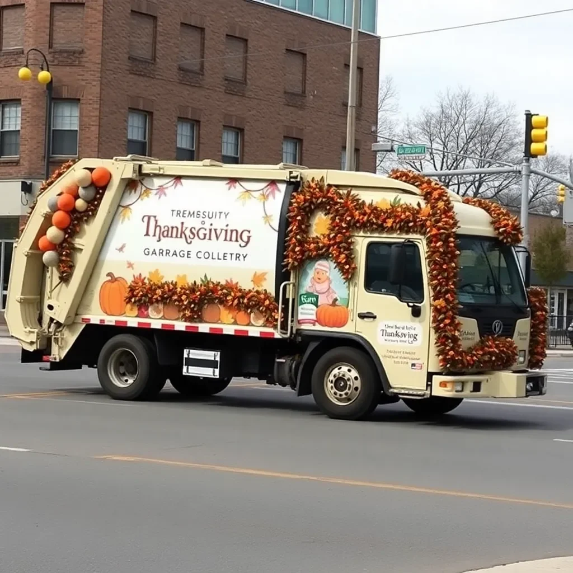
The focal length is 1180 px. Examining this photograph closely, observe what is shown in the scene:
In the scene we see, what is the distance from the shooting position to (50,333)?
17.4 metres

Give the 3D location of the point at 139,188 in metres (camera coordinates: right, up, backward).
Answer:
(-2.08, 1.38, -16.78)

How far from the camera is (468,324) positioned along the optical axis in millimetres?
14586

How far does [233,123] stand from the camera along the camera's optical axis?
42.0m

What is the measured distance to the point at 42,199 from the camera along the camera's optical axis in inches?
687

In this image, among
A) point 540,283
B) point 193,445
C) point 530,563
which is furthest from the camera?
point 540,283

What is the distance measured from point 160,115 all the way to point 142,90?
1.12 meters

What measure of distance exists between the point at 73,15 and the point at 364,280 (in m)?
25.8

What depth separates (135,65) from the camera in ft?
127

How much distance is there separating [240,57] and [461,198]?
90.4 ft

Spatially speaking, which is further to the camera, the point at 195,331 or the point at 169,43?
the point at 169,43

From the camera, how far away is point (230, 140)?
139ft

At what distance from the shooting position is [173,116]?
4009 centimetres

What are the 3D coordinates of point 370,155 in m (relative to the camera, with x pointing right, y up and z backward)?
(3.40, 5.31, -48.12)

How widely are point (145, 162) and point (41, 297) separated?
2.70m

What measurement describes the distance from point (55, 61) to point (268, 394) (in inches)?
867

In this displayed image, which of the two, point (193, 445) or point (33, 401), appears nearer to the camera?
point (193, 445)

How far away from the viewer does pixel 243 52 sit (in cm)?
4228

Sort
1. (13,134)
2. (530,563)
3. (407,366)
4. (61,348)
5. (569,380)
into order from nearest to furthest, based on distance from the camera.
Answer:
1. (530,563)
2. (407,366)
3. (61,348)
4. (569,380)
5. (13,134)

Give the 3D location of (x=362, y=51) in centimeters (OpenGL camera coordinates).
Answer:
(303, 937, -4731)

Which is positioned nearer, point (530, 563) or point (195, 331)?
point (530, 563)

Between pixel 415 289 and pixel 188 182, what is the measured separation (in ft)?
12.2

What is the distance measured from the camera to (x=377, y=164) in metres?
77.2
